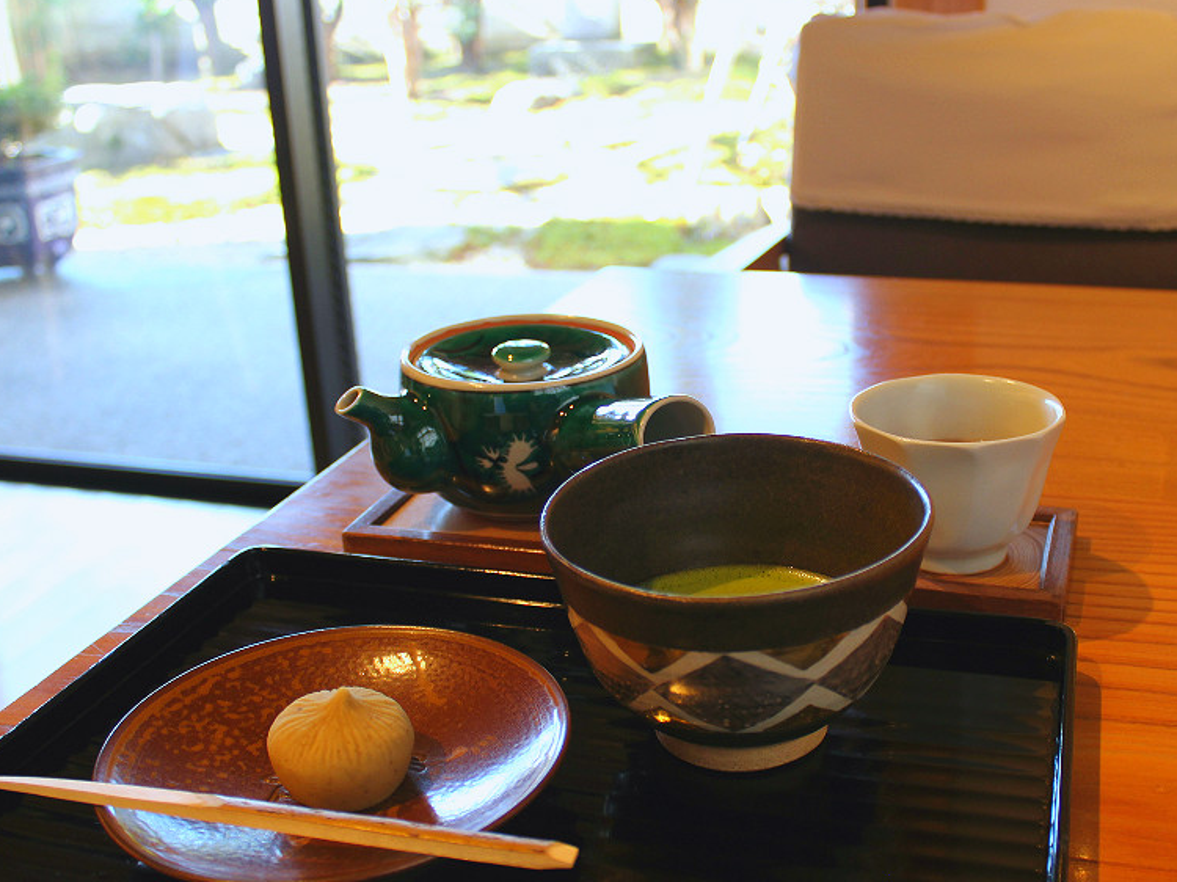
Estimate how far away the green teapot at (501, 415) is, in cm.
61.6
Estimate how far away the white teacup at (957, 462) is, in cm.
56.2
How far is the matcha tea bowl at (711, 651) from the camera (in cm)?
44.1
